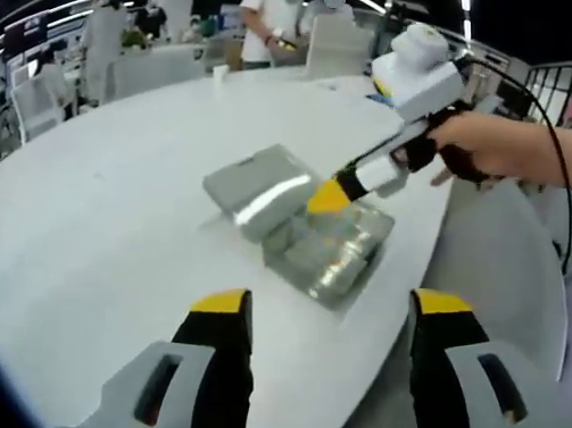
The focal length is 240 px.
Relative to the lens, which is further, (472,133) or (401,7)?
(401,7)

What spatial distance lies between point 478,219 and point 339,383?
0.329 m

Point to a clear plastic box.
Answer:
(326, 252)

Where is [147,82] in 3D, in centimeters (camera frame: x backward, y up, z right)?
(-87.9, 58.1, -68.6)

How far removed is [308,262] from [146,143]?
0.511 meters

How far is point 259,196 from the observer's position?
1.112 ft

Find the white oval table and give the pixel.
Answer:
(100, 232)

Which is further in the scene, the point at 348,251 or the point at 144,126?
the point at 144,126

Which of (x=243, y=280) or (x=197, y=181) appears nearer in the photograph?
(x=243, y=280)

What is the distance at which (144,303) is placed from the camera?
9.85 inches

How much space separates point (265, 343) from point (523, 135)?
12.67 inches

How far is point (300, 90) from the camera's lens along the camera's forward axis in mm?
979

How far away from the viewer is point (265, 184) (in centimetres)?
35.5

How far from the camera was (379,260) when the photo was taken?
13.10 inches

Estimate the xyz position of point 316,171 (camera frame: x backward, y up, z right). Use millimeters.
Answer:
(-490, 87, 63)

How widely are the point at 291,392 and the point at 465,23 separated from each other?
6.201 metres

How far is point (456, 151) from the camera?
17.4cm

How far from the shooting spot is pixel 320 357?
229mm

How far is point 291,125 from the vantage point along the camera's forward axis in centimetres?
66.1
